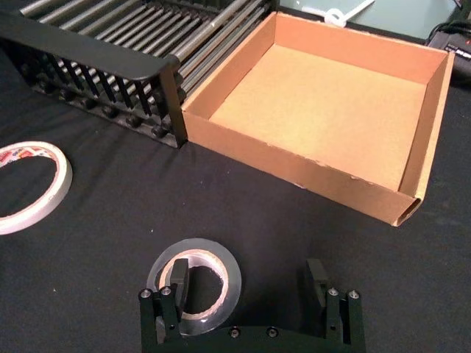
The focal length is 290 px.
What's the brown box at <333, 109>'s width? In metres, please.
0.200 metres
